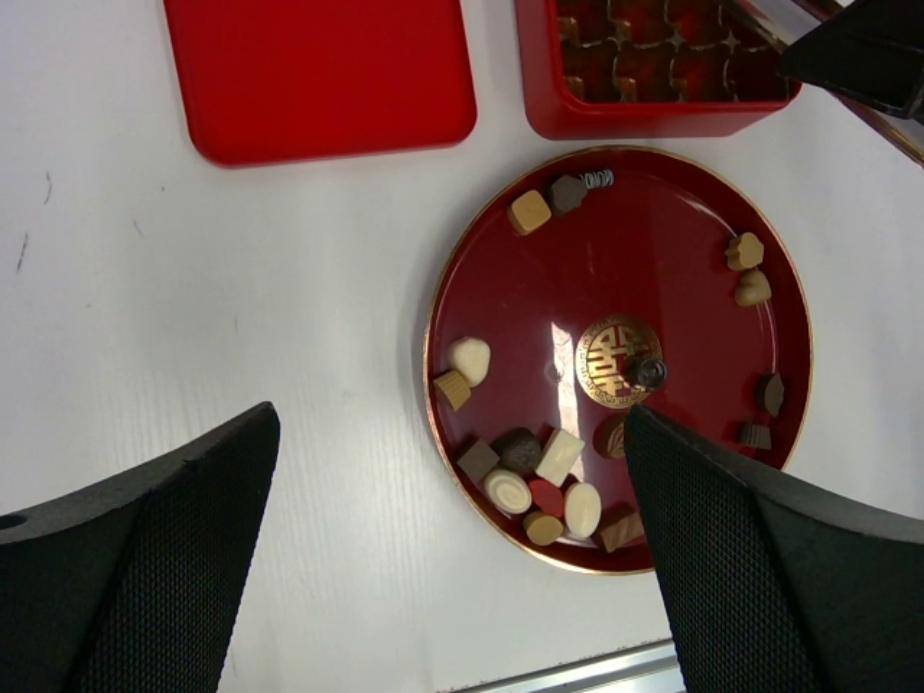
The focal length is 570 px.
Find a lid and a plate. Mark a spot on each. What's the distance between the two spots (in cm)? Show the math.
Lid: at (286, 80), depth ≈ 36.4 cm
Plate: at (627, 273), depth ≈ 41.9 cm
Offset in the image plane ≈ 26.3 cm
Depth offset = 41.9 - 36.4 = 5.5 cm
Straight-line distance = √(offset in the image plane² + depth offset²) = √(26.3² + 5.5²) = 26.9 cm
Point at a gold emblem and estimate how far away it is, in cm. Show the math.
Position in the image: (617, 338)
Edge pixels: (601, 403), (632, 316)
Size in the image = √((632 - 601)² + (403 - 316)²) = 92 px
Actual size ≈ 6.9 cm
Depth = focal length × actual size / size in the image = 570 × 6.9 / 92 = 42.8 cm
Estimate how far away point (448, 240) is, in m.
0.392
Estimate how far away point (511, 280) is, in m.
0.399
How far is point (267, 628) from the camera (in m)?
0.368
